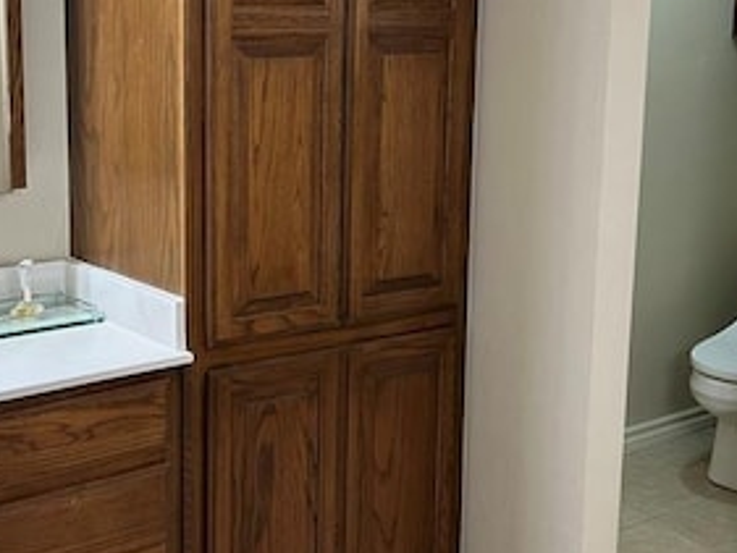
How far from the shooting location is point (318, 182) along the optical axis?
2.55 meters

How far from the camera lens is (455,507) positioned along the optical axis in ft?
9.66

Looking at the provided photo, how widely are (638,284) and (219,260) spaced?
6.67ft

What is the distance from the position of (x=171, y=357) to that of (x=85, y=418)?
0.66ft

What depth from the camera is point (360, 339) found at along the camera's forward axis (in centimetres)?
269

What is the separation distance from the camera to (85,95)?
8.66 ft

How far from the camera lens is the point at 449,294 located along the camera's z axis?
2.82 metres

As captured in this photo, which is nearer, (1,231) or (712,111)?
(1,231)

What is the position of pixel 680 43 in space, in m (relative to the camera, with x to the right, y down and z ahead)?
(0.98, -0.74, 4.05)

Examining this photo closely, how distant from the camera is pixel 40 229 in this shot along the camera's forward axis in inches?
107

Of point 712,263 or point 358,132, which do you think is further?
point 712,263

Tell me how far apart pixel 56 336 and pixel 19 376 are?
0.27 m

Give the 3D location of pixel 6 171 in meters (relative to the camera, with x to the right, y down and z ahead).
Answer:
(-0.76, -0.22, 2.61)

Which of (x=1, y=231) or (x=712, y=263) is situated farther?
(x=712, y=263)

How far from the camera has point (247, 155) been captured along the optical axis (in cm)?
244

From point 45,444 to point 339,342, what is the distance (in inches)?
26.4

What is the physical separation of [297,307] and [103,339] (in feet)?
1.29

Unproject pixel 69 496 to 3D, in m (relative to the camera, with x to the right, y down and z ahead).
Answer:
(-0.55, 0.40, 2.32)

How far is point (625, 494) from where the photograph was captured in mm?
3873

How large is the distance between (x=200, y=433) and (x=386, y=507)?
1.75 ft

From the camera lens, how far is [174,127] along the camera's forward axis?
237cm
